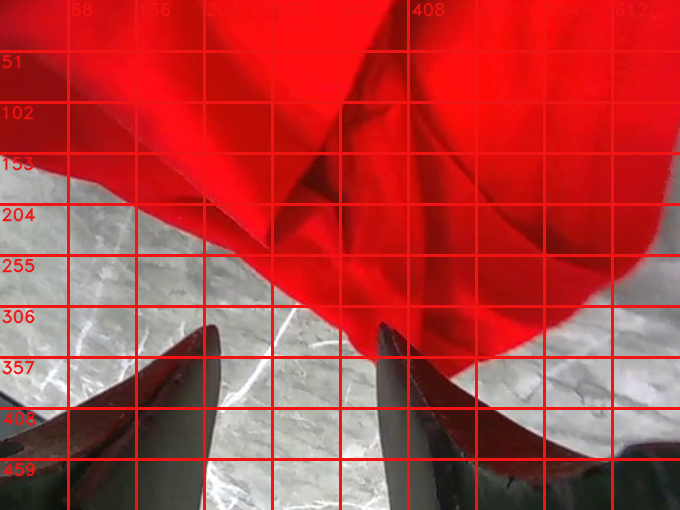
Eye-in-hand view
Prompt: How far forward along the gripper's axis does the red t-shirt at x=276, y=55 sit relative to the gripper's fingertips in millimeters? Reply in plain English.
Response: The remaining forward travel before the fingers are even with the red t-shirt at x=276, y=55 is 48 mm.

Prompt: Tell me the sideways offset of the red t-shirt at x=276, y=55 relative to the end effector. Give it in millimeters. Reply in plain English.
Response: The lateral offset of the red t-shirt at x=276, y=55 from the gripper fingertips is 5 mm to the left.

